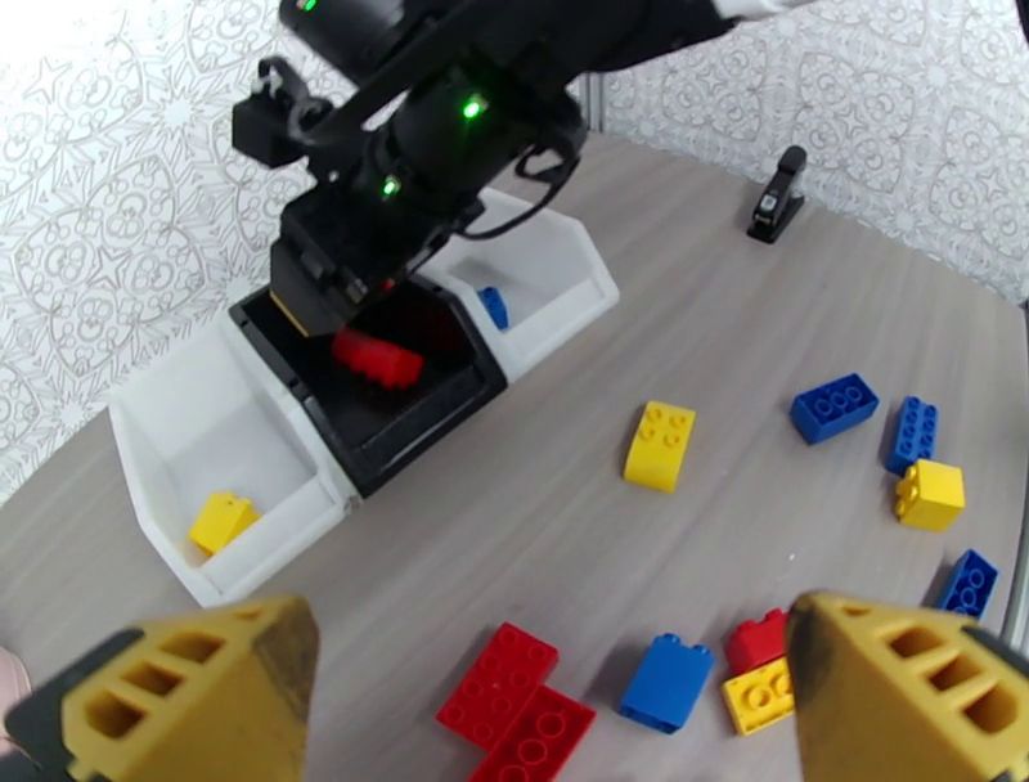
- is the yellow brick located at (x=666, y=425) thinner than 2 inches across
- yes
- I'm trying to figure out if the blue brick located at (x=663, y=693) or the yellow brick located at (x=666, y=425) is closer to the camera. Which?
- The blue brick.
